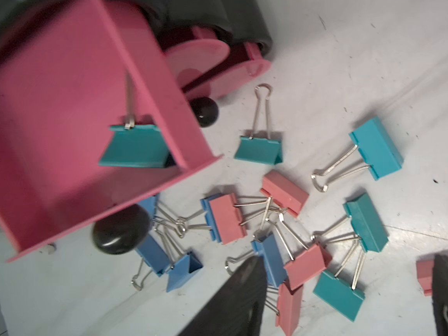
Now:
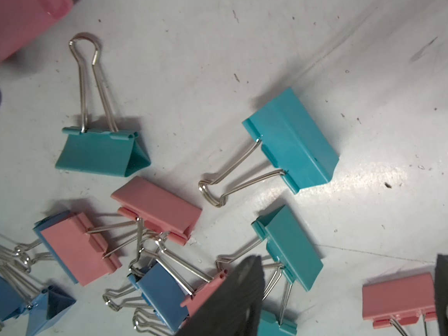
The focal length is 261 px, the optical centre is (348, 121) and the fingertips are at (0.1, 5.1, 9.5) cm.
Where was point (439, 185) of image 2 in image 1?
out of view
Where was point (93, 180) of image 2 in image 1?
[242, 172]
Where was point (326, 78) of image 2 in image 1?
[398, 111]
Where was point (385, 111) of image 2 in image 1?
[434, 132]
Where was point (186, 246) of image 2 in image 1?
[294, 222]
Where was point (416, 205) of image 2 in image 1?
out of view
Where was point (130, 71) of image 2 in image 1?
[284, 105]
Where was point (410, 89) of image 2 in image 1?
out of view
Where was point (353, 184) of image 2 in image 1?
[412, 179]
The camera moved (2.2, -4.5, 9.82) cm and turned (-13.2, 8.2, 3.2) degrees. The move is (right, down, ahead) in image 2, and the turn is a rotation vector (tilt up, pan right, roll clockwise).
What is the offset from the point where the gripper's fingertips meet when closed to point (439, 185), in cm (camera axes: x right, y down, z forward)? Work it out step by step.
Same point in image 1: out of view, so can't triangulate
Depth ≈ 15.2 cm
Right of the camera ≈ 5.3 cm
Down from the camera ≈ 3.4 cm
From the fingertips = (right, down, depth) - fingertips = (5.3, 3.4, 15.2) - (0.1, 5.1, 9.5) = (5.2, -1.7, 5.7) cm
Is that point where the fingertips would close? no
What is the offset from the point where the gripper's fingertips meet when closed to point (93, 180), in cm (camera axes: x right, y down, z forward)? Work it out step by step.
Same point in image 1: (242, 172)
Lens distortion: small
Corrected for the turn = (242, 172) rotated by (13.2, -8.2, -3.2) degrees = (200, 120)
Shift in x = 200 - 93 = 107 px
Pixels from centre = 200 - 348 = -148 px
Depth = (focal length * move right - pixels from centre * move ahead) / shift = (261 * 2.2 - (-148) * 9.82) / 107 = (574.2 - (-1453.36)) / 107 = 2027.56 / 107 = 18.9 cm
Right of the camera ≈ -18.5 cm
Down from the camera ≈ 4.0 cm
From the fingertips = (right, down, depth) - fingertips = (-18.5, 4.0, 18.9) - (0.1, 5.1, 9.5) = (-18.6, -1.1, 9.4) cm
Is that point where the fingertips would close? no
